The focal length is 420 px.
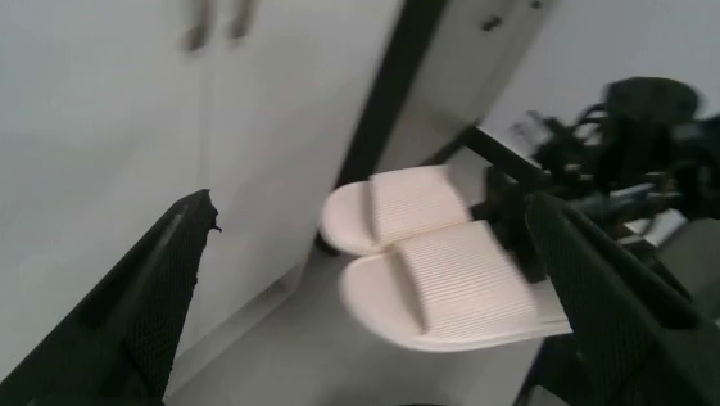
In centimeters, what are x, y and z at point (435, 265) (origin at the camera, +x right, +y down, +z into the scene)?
(5.5, 4.7, 31.3)

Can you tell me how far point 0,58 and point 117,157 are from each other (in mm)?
103

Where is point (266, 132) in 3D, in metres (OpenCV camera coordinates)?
(-0.106, -0.078, 0.465)

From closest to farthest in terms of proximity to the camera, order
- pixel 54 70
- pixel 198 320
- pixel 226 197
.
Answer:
pixel 54 70 → pixel 226 197 → pixel 198 320

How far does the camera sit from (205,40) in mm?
329

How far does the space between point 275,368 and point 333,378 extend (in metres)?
0.129

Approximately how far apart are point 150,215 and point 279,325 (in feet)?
2.064

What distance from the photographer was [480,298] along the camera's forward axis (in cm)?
29.4

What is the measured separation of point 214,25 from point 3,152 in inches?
6.87

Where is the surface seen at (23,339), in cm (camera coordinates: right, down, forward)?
(-26.8, 10.9, 31.1)

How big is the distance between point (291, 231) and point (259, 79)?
0.990ft

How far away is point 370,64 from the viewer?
59.2 centimetres

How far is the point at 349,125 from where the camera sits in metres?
0.639

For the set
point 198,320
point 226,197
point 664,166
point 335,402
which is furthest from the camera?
point 335,402

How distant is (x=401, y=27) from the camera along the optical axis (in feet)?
1.932

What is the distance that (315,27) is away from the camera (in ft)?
1.472

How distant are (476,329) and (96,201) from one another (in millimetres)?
297

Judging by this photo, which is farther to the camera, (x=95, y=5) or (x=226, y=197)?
(x=226, y=197)

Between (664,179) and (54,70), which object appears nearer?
(54,70)

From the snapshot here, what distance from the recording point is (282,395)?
847mm

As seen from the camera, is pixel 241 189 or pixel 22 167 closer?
pixel 22 167

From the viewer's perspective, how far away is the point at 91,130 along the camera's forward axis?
28.0cm

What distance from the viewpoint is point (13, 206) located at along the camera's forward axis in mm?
256
